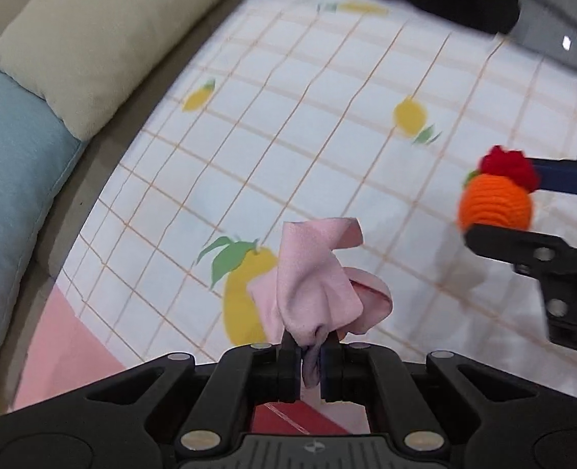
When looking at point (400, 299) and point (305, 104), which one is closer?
point (400, 299)

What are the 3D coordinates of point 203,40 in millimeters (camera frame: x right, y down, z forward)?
(-115, -253, 444)

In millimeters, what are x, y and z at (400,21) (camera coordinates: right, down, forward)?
(116, -228, 347)

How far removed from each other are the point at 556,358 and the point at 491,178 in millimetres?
158

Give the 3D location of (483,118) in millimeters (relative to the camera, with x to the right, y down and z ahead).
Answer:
(166, -100, 284)

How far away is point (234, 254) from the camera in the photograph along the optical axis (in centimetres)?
32.8

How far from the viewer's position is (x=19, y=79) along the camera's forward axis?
1.391 feet

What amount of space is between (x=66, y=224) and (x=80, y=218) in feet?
0.089

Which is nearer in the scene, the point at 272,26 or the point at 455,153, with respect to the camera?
the point at 455,153

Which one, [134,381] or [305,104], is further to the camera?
[305,104]

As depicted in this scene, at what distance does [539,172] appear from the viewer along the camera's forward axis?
0.541ft

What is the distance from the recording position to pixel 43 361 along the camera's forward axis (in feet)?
1.251

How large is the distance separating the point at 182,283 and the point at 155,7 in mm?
324

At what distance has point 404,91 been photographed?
31.8 centimetres

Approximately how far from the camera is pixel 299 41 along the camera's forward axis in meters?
0.378

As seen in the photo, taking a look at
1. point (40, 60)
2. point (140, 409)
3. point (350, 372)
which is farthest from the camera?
point (40, 60)

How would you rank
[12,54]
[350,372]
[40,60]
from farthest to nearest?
[12,54] > [40,60] > [350,372]

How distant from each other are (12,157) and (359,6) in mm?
465

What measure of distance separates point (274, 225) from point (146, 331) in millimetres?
161

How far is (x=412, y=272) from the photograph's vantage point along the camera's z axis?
0.273 m

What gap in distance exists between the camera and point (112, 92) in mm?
389

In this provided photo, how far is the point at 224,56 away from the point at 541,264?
0.402 meters

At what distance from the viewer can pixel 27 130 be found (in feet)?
1.287
